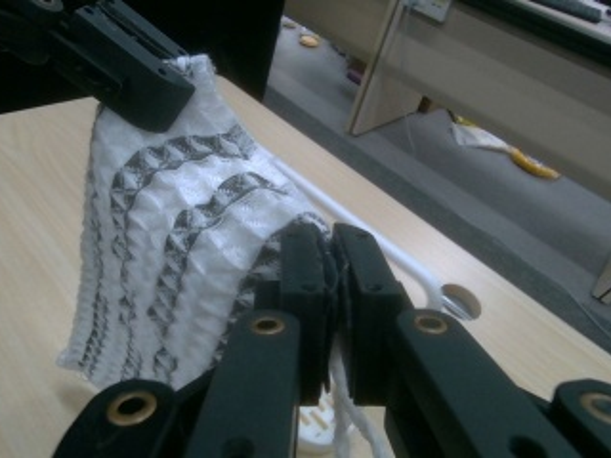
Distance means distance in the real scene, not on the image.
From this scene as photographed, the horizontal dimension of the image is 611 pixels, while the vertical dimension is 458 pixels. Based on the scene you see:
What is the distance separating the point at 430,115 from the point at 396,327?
2.433 m

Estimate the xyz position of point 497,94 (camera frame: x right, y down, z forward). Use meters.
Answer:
(0.681, -0.479, 1.507)

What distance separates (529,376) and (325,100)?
1917 millimetres

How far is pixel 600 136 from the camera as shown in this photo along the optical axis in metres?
1.360

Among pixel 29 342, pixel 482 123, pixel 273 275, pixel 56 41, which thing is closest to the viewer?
pixel 273 275

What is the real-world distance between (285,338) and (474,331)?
42.7 cm

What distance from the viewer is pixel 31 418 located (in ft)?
0.910

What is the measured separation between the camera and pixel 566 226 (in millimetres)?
1859

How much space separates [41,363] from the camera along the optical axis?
1.008 ft

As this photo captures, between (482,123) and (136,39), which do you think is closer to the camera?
(136,39)

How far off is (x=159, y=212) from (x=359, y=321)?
63 millimetres

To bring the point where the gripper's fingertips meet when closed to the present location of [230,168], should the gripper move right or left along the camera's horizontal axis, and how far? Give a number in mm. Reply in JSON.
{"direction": "left", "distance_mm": 25}

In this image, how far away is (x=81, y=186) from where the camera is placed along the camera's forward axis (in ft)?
1.471

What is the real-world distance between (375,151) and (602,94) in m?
0.846

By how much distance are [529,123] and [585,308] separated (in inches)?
26.77

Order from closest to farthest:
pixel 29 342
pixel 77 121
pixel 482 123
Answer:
pixel 29 342, pixel 77 121, pixel 482 123

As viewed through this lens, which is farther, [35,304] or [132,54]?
[35,304]

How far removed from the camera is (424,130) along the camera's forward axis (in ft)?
7.125

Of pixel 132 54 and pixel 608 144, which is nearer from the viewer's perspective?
pixel 132 54

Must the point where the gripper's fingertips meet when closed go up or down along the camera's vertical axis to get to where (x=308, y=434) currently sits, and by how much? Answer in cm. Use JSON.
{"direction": "down", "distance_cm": 14.3}

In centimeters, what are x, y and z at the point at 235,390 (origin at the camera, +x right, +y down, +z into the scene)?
(-0.9, 2.1, 5.3)

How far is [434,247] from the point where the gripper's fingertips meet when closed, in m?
0.442

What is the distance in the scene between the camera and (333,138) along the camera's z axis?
1.904 metres

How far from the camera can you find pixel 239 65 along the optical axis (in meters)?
1.583

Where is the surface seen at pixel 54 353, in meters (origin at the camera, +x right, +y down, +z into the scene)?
(-0.197, 0.098, 0.314)

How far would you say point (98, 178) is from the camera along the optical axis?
125mm

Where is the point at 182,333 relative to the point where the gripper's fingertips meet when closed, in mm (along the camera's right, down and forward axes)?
(-41, 25, 12)
